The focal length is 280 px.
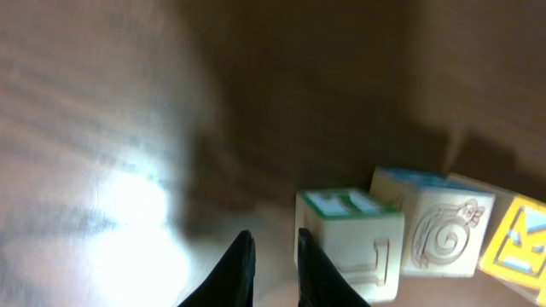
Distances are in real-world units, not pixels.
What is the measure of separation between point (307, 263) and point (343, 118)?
6.2cm

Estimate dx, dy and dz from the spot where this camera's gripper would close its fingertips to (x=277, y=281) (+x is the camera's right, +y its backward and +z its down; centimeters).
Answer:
(0.3, -2.6, 2.2)

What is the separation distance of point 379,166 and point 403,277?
5.7 cm

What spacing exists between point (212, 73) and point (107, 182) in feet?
0.19

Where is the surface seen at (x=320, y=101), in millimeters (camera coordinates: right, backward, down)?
(20, -109, -20)

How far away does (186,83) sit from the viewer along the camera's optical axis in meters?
0.10

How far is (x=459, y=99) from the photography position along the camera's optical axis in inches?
4.66

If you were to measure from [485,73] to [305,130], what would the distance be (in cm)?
8.3

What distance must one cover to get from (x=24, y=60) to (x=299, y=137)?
0.10 m

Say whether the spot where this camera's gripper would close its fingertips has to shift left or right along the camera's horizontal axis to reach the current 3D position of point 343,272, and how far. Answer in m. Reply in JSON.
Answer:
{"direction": "right", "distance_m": 0.024}

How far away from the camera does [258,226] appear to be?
0.12 meters

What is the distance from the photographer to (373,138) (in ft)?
0.38

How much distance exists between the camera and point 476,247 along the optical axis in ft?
0.31

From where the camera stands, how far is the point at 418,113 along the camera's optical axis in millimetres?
117

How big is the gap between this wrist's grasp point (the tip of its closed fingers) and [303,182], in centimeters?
3.3

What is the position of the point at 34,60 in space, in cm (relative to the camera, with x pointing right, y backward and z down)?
(-8.0, -9.3, -3.1)

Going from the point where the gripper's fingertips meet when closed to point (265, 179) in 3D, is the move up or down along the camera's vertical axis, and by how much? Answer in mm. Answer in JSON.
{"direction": "up", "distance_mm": 24}

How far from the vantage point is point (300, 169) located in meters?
0.11

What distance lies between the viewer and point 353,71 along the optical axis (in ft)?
0.36

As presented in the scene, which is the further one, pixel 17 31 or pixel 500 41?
pixel 500 41

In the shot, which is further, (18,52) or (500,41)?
(500,41)

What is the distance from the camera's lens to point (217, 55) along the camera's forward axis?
10.1 cm

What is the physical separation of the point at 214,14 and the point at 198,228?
0.08 metres

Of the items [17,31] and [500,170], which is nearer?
[17,31]

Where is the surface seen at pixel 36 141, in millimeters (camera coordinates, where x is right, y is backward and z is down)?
(-83, -97, -4)
